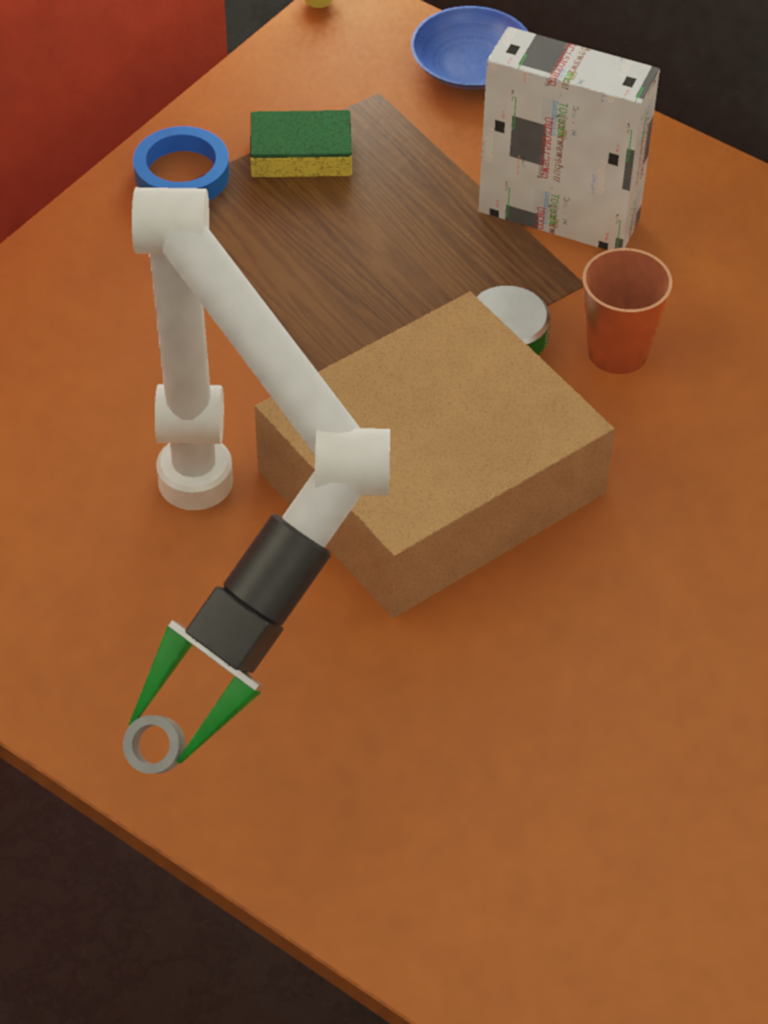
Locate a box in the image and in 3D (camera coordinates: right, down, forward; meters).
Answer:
(566, 138), at (0.186, -0.380, 2.260)

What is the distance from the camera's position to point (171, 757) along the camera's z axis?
1.791m

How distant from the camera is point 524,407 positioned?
2.086m

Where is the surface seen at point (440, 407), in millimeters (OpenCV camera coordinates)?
(53, -98, 2086)

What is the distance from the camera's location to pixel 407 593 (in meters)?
2.035

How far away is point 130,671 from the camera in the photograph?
2.010m

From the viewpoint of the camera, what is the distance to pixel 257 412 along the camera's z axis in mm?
2088

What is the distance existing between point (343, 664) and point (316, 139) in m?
0.669

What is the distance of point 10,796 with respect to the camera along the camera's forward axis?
9.674ft

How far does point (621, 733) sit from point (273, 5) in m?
2.335

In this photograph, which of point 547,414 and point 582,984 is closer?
point 582,984

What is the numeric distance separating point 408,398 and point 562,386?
0.147 metres

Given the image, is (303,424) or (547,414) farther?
(547,414)

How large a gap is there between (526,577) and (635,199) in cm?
47.5

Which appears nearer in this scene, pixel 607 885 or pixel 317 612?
pixel 607 885

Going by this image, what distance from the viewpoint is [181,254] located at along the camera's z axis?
183.9 centimetres

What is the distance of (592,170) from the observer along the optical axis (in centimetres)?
227.7

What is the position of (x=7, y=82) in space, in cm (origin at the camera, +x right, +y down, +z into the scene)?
(-43.4, -49.6, 256.2)
